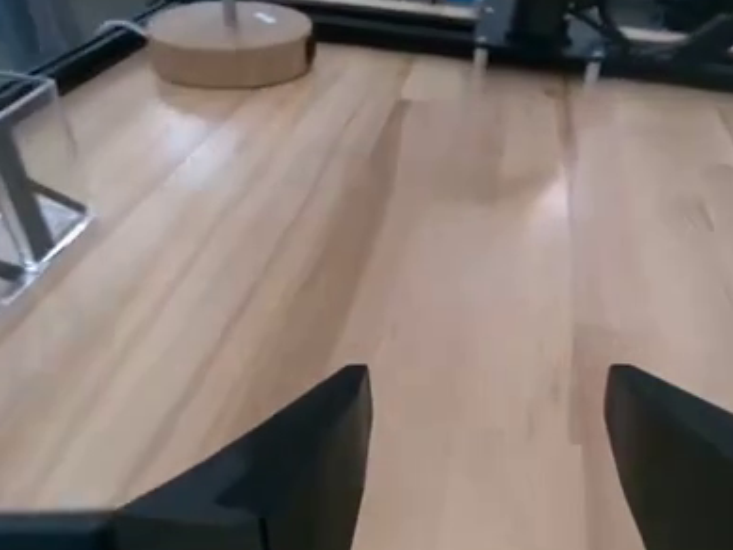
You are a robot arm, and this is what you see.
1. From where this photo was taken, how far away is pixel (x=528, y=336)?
Relative to the camera, pixel (x=528, y=336) sits at a depth of 28.5 cm.
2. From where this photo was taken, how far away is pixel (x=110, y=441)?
Relative to the camera, pixel (x=110, y=441) sits at a depth of 24.1 cm.
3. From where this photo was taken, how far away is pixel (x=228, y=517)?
Relative to the camera, pixel (x=228, y=517) sits at a depth of 5.9 cm.
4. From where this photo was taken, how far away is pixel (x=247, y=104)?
Relative to the camera, pixel (x=247, y=104) sits at a depth of 48.9 cm.
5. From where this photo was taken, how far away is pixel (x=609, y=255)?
Relative to the camera, pixel (x=609, y=255) sits at a depth of 33.8 cm.
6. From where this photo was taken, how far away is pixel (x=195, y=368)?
Relative to the camera, pixel (x=195, y=368) sits at a depth of 27.1 cm.
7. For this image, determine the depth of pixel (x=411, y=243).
The range from the camera to pixel (x=411, y=243) is 34.4 cm.
